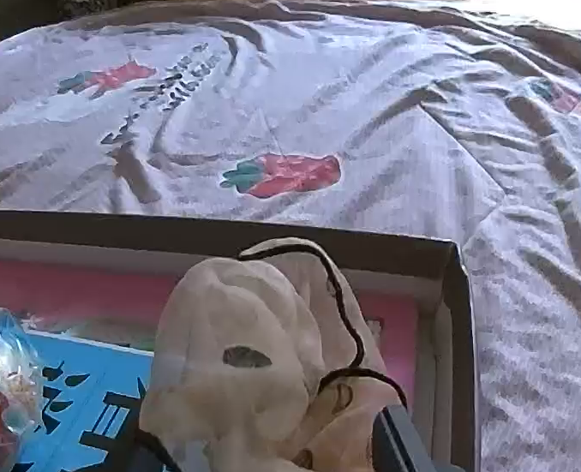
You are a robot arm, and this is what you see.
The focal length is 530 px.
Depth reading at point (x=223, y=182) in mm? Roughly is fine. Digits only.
324

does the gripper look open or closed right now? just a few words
hard to tell, mostly hidden

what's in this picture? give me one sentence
a cream cloth pouch with a dark cord sits in an open box with pink and blue items, on a pale sheet printed with strawberry-like red and green shapes.

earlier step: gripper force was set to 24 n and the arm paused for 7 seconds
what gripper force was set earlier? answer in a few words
24 n

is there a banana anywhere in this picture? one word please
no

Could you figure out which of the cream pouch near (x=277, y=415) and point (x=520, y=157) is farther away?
point (x=520, y=157)

